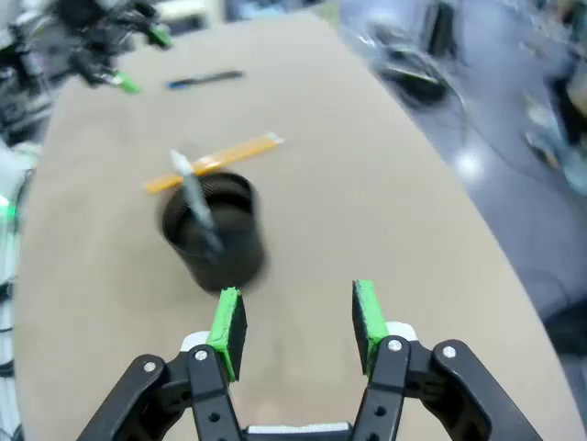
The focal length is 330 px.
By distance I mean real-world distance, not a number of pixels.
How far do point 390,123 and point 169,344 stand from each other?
40.1 cm

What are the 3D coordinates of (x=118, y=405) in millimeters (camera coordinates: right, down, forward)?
(-52, 52, 78)

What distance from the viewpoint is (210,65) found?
1.770 feet

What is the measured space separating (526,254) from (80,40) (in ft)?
5.552

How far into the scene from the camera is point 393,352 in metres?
0.098

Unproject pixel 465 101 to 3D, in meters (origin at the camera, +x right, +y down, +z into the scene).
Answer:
(1.094, -0.800, 1.824)

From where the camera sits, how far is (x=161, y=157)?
0.421 meters

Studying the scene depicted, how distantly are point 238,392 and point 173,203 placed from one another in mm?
178

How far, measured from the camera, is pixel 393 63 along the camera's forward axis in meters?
1.867

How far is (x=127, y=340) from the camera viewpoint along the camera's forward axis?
0.296 m

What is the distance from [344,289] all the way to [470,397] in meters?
0.248

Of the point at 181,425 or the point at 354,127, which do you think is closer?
the point at 181,425

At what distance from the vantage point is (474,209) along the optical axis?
372mm

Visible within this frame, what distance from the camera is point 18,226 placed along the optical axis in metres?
0.530

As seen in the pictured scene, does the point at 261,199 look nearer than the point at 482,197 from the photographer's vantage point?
Yes

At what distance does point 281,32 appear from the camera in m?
0.600

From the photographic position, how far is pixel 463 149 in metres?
1.600

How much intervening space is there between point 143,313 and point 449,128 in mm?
1830

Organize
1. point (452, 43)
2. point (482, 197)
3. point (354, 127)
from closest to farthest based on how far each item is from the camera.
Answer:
point (354, 127) < point (482, 197) < point (452, 43)

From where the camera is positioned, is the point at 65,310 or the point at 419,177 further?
the point at 419,177

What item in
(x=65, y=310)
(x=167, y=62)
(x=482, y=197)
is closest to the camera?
(x=65, y=310)

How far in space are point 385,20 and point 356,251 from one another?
7.974ft

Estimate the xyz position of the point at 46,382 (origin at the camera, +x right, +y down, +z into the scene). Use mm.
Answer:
(-275, 172, 265)
